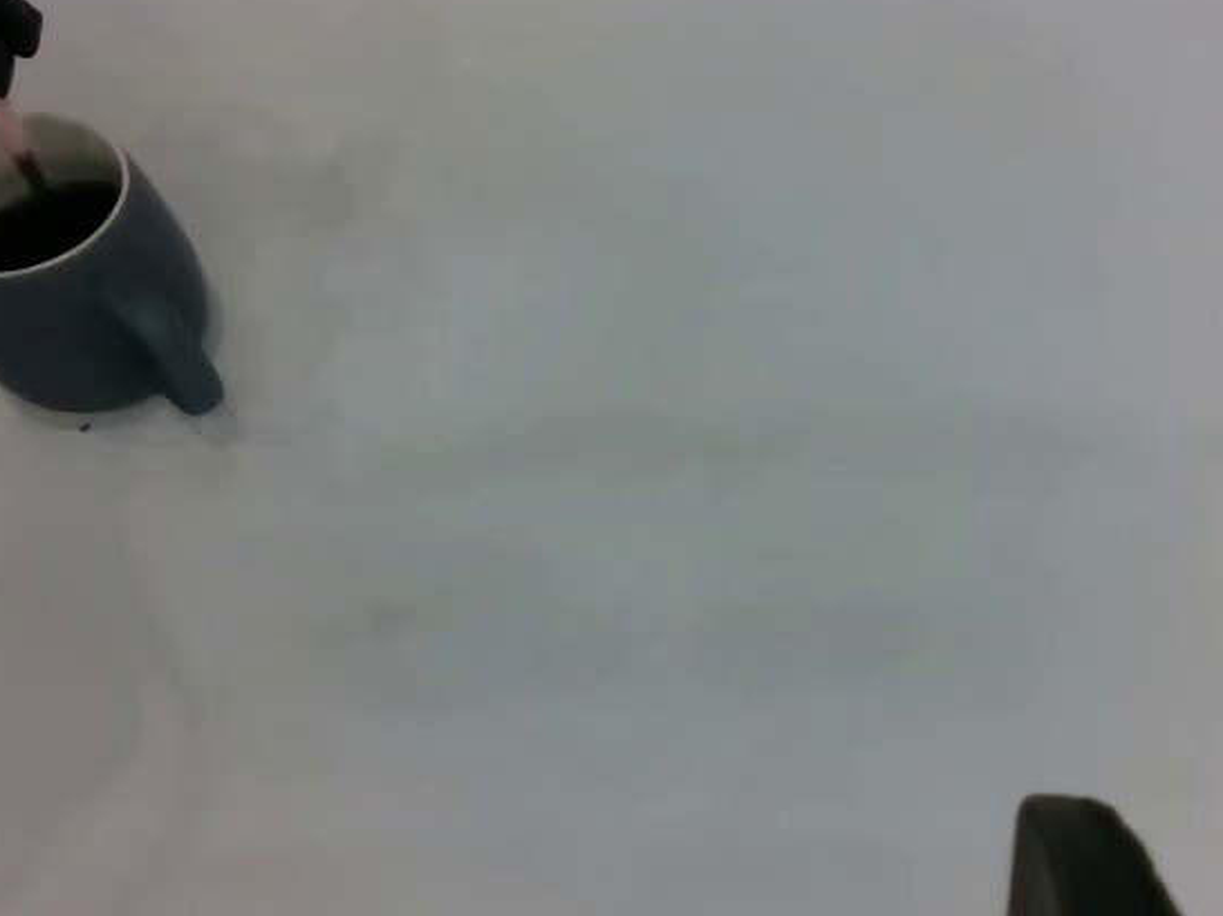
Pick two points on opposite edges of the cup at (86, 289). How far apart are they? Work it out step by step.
Physical size ~ 11.1 cm
Endpoints: (86, 126), (86, 413)
Size in pixels = 413 - 126 = 287 px
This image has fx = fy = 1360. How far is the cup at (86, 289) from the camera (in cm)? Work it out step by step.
Distance from the camera = focal length * physical size / size in pixels = 1360 * 11.1 / 287 = 52.6 cm
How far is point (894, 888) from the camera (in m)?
0.467
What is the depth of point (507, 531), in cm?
53.3
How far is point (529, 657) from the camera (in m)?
0.507
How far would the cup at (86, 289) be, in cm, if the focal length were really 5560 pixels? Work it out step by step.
Distance from the camera = focal length * physical size / size in pixels = 5560 * 11.1 / 287 = 215.0 cm
